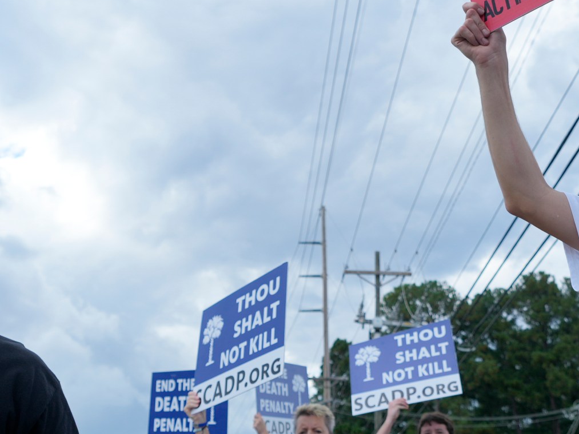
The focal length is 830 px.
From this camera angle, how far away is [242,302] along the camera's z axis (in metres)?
8.38

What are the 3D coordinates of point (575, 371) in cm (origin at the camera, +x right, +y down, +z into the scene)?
(1494, 805, 4320)

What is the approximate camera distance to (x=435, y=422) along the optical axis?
6.77m

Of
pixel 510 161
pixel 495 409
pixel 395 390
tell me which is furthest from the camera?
pixel 495 409

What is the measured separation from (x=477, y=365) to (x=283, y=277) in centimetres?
3675

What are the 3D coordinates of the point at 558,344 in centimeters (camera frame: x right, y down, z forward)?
(1400, 659, 4299)

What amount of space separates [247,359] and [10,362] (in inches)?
207

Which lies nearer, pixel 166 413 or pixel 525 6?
pixel 525 6

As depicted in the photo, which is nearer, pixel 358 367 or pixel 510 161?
pixel 510 161

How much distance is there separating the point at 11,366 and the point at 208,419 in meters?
6.73

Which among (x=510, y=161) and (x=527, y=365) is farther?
(x=527, y=365)

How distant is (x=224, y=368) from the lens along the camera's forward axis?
8274mm

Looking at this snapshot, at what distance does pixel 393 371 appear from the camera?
11.6 m

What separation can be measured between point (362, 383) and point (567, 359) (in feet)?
111

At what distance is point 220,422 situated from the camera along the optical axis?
10.2 meters

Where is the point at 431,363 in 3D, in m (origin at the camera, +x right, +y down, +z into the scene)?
(1.93, 1.97, 11.25)

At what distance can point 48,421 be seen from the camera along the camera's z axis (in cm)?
282

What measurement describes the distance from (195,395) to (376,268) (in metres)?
27.8

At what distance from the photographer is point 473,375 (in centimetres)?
4275

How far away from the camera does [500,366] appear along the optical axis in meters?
44.3

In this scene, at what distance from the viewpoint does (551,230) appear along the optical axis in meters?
2.33

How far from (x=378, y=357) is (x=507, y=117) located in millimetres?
9731

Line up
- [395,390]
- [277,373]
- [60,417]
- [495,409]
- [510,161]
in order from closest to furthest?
[510,161]
[60,417]
[277,373]
[395,390]
[495,409]
